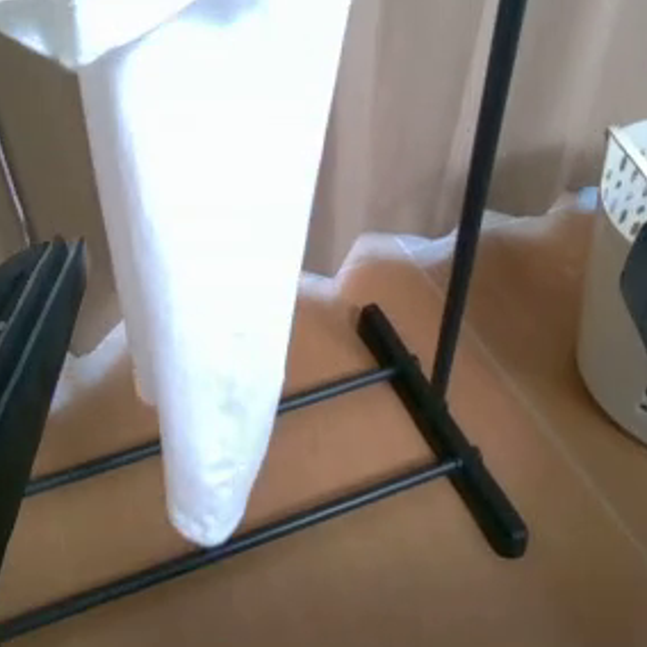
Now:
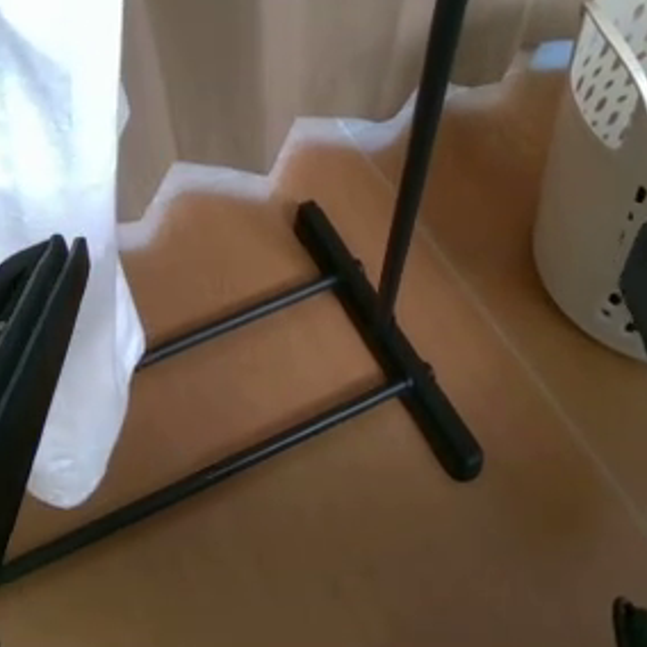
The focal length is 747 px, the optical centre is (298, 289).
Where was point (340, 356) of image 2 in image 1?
[395, 438]
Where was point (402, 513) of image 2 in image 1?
[448, 582]
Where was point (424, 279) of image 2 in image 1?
[475, 377]
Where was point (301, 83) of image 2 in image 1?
[366, 199]
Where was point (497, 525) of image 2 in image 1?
[541, 599]
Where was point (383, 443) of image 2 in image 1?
[432, 517]
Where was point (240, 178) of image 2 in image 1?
[310, 278]
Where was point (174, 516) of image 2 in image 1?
[234, 569]
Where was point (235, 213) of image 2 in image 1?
[304, 312]
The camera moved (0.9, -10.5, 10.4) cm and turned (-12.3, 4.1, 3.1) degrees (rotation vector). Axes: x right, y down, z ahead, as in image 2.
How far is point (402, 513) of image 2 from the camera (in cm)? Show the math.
In image 1: (448, 582)
Lens distortion: small
With the camera's turn undone = (448, 582) rotated by (12.3, -4.1, -3.1) degrees = (397, 400)
Disparity in y = 400 - 513 = -113 px
Pixels from centre = 400 - 289 = 111 px
Depth = (focal length * move down - pixels from centre * move ahead) / disparity = (747 * (-10.5) - 111 * 10.4) / (-113) = (-7843.5 - 1154.4) / (-113) = -8997.9 / (-113) = 79.6 cm
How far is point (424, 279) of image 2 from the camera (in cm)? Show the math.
In image 1: (475, 377)
Lens distortion: small
With the camera's turn undone = (475, 377) rotated by (12.3, -4.1, -3.1) degrees = (419, 208)
Disparity in y = 208 - 279 = -71 px
Pixels from centre = 208 - 289 = -81 px
Depth = (focal length * move down - pixels from centre * move ahead) / disparity = (747 * (-10.5) - (-81) * 10.4) / (-71) = (-7843.5 - (-842.4)) / (-71) = -7001.1 / (-71) = 98.6 cm
